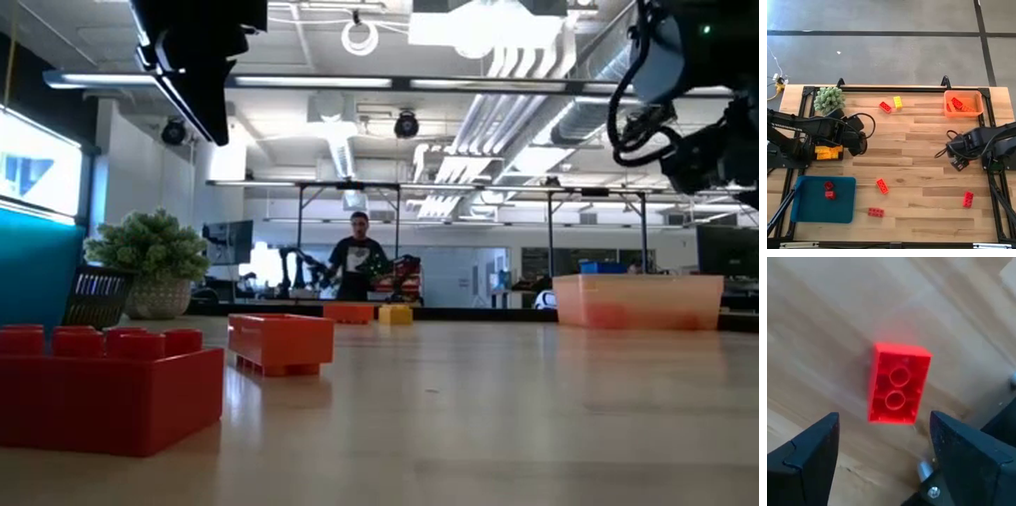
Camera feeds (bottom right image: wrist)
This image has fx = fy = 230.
Question: How far apart sideways are the gripper tips and the red block at x=897, y=384, and in what direction in cm?
Answer: Right: 0.9 centimetres.

Question: How far to go forward till I'm level with the red block at x=897, y=384 in cm?
Answer: Approx. 3.2 centimetres.

Question: Along the gripper frame's vertical axis, how far is the red block at x=897, y=384 from where the gripper points in cm?
Answer: Up: 0.6 centimetres.

